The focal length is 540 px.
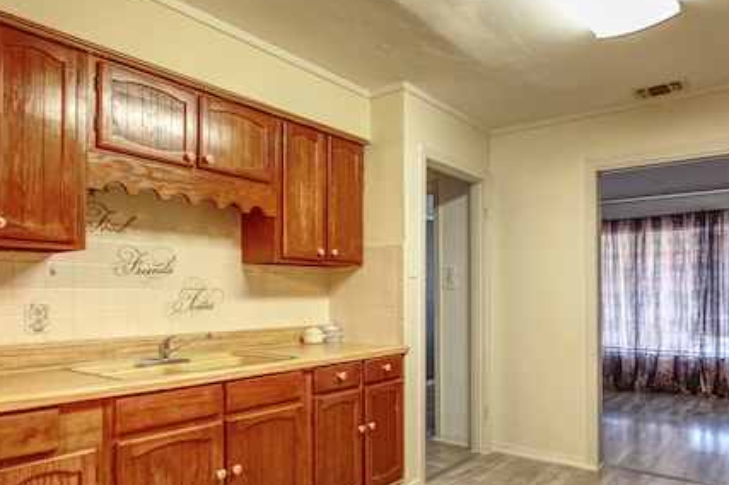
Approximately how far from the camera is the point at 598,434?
3465 mm

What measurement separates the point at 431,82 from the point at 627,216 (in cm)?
416

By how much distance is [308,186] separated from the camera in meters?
3.03

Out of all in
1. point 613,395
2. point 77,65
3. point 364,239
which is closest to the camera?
point 77,65

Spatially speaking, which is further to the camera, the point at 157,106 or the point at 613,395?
the point at 613,395

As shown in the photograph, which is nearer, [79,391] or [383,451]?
[79,391]

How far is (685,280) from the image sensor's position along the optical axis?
579 centimetres

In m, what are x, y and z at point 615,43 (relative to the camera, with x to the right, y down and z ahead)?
(1.29, -1.01, 2.76)

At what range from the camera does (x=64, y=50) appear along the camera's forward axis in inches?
83.1

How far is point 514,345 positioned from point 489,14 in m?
2.34

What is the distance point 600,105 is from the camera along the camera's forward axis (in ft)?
11.7

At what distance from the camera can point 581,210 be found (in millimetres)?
3684

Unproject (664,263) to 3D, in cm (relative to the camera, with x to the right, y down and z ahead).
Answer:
(345, 25, 594)

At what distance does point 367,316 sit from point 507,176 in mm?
1608

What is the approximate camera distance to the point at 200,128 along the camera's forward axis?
2526 millimetres

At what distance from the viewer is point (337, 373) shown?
8.98 feet

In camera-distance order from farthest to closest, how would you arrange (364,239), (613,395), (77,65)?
1. (613,395)
2. (364,239)
3. (77,65)

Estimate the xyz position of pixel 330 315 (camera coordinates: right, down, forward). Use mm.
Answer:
(-217, 485, 3540)

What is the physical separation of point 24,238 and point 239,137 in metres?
1.05

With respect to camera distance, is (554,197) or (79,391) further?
(554,197)

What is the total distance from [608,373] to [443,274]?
3172mm

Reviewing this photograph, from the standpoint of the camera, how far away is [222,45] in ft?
8.86

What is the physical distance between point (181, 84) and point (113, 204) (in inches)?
24.1
